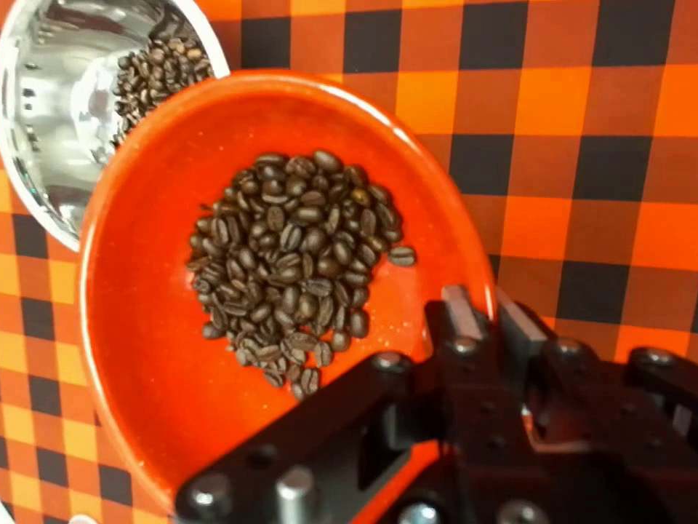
is there a red bowl here Answer: Yes
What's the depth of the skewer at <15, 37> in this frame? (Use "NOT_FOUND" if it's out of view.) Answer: NOT_FOUND
The point at <8, 407> — depth? Answer: Roughly 573 mm
